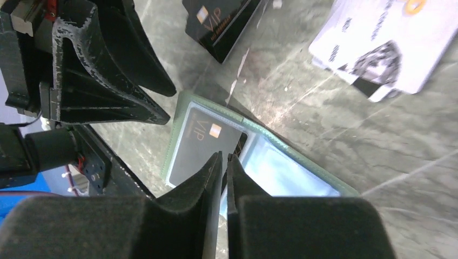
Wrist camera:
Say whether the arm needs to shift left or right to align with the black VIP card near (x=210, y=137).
I'd say left.
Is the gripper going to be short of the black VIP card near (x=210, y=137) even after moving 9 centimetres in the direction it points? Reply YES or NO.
NO.
